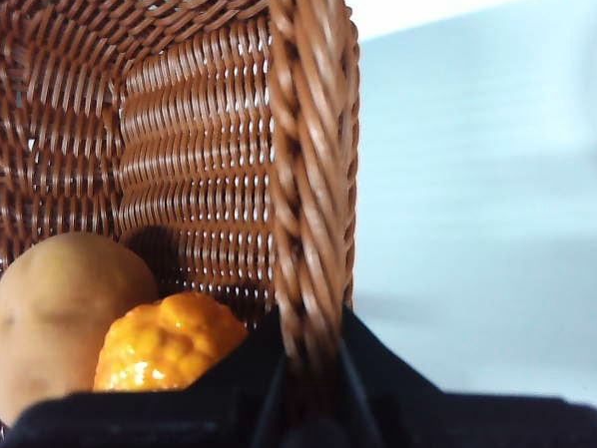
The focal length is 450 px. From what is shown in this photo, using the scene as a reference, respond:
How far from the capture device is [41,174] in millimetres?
221

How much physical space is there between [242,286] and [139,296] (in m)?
0.041

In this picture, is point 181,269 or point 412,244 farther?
point 412,244

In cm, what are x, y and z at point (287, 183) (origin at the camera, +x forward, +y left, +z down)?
(9.4, 0.2, -0.9)

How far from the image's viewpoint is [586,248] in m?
0.232

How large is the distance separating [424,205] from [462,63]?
0.340 ft

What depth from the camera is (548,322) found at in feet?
0.760

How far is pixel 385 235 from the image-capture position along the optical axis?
297 millimetres

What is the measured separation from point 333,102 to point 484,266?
0.199 m

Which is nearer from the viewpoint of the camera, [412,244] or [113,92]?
[113,92]

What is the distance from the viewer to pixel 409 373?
86mm

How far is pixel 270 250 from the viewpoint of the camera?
0.172 m

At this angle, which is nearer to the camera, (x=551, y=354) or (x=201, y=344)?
(x=201, y=344)

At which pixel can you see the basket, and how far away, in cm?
(306, 160), 9.2 cm

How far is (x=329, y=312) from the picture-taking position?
9.5cm

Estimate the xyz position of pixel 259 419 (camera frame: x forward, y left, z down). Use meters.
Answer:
(0.068, 0.006, 0.029)

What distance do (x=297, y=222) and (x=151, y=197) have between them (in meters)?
0.140

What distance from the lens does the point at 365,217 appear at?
0.310m
